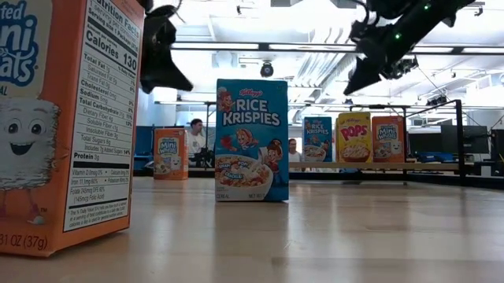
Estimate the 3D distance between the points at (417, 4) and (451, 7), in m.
0.052
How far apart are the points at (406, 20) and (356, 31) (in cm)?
8.4
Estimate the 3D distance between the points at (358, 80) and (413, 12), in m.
0.141
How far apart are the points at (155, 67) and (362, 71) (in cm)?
39.1
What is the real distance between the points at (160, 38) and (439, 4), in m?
0.491
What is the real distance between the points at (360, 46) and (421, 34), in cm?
12.4
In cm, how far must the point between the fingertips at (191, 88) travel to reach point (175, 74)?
3.8
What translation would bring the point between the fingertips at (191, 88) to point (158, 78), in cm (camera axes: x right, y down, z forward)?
-5.0, -1.1, -3.1
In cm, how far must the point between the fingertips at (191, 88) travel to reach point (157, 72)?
6.4
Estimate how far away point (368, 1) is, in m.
0.511
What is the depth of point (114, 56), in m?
0.449
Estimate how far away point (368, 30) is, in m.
0.480
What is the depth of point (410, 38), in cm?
46.1
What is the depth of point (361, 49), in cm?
43.8
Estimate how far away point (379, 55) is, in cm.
42.5
